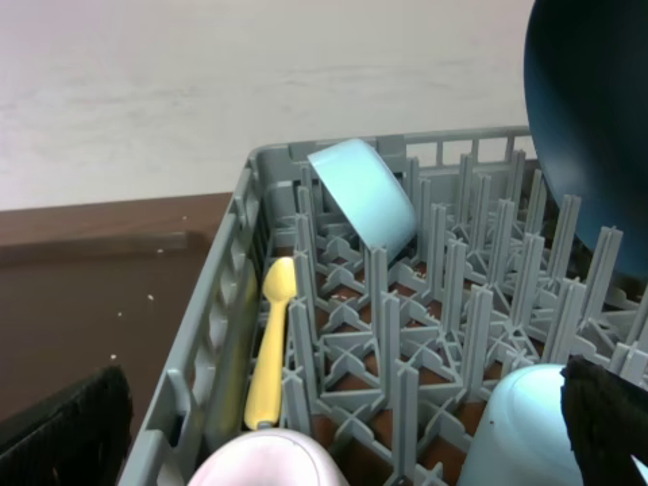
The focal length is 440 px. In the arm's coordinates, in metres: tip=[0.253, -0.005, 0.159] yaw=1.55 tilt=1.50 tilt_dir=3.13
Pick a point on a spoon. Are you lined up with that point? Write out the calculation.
Spoon: at (280, 284)
Going straight down, the gripper lands: below the image
Offset right in the image ≈ -0.060 m
Offset up in the image ≈ 0.238 m
Image right, in the arm's axes = (cos(yaw), sin(yaw)) = (cos(1.55), sin(1.55)) = (0.021, 1.000)
Image up, in the arm's axes = (-sin(yaw), cos(yaw)) = (-1.000, 0.021)
Move = offset right × image right + offset up × image up = -0.060 × (0.021, 1.000) + 0.238 × (-1.000, 0.021) = (-0.239, -0.055) m
Goal = tip + move = (0.253, -0.005) + (-0.239, -0.055) = (0.014, -0.060) m
Distance to move = √((-0.239)² + (-0.055)²) = 0.245 m
Lined up (within 0.02 m)? 0.245 ≥ 0.02, so no
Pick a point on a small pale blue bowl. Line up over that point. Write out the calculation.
Small pale blue bowl: at (355, 174)
Going straight down, the gripper lands: below the image
Offset right in the image ≈ 0.009 m
Offset up in the image ≈ 0.265 m
Image right, in the arm's axes = (cos(yaw), sin(yaw)) = (cos(1.55), sin(1.55)) = (0.021, 1.000)
Image up, in the arm's axes = (-sin(yaw), cos(yaw)) = (-1.000, 0.021)
Move = offset right × image right + offset up × image up = 0.009 × (0.021, 1.000) + 0.265 × (-1.000, 0.021) = (-0.265, 0.015) m
Goal = tip + move = (0.253, -0.005) + (-0.265, 0.015) = (-0.012, 0.010) m
Distance to move = √((-0.265)² + 0.015²) = 0.265 m
Lined up before moving (within 0.02 m)? 0.265 ≥ 0.02, so no
